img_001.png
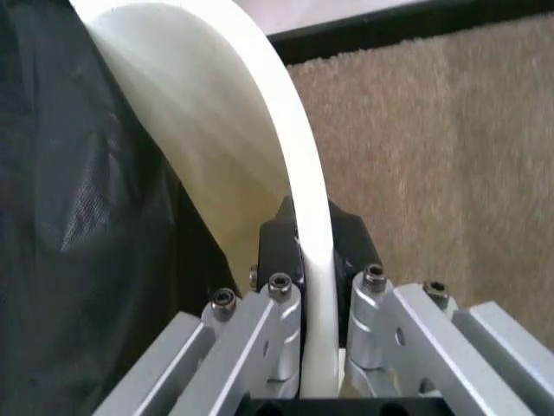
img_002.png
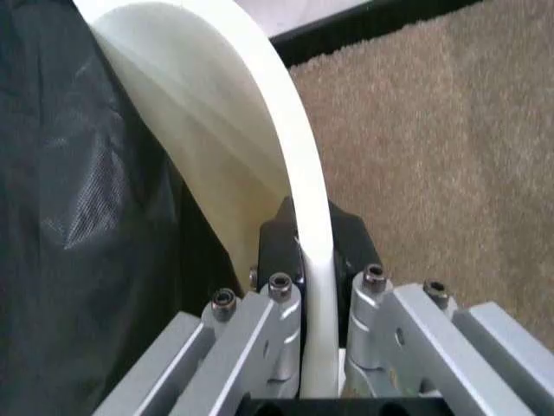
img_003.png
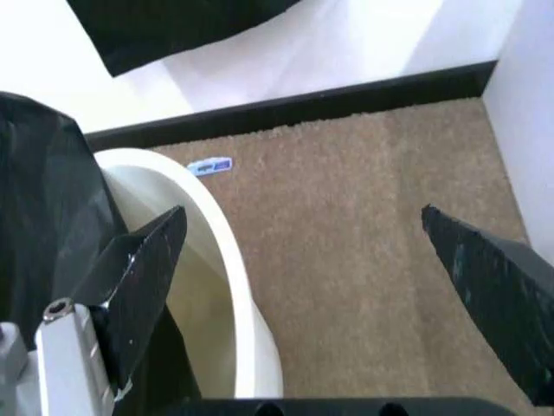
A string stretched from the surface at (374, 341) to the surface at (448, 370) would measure 9.4 cm.
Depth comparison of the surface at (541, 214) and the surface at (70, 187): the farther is the surface at (541, 214).
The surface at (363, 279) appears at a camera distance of 42.4 cm.
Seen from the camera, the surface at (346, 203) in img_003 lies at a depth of 46.3 cm.
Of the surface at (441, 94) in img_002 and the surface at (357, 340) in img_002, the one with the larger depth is the surface at (441, 94) in img_002.
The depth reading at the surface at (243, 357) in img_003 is 16.0 cm.
